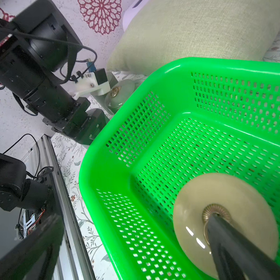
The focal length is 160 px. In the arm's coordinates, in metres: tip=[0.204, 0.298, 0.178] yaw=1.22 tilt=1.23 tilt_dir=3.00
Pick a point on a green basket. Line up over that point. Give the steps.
Green basket: pixel (228, 135)
Spot straight below the gripper: (200, 256)
Error right in the image ≈ 0.085 m
Error up in the image ≈ 0.148 m
Image right, in the arm's axes = (cos(yaw), sin(yaw)) = (cos(1.22), sin(1.22)) = (0.344, 0.939)
Image up, in the arm's axes = (-sin(yaw), cos(yaw)) = (-0.939, 0.344)
Move = error right · image right + error up · image up = 0.085 · (0.344, 0.939) + 0.148 · (-0.939, 0.344) = (-0.110, 0.131) m
New position = tip + move = (0.204, 0.298) + (-0.110, 0.131) = (0.094, 0.429) m
Distance to move = √((-0.110)² + 0.131²) = 0.171 m
Lined up before moving (within 0.02 m)? 0.171 ≥ 0.02, so no
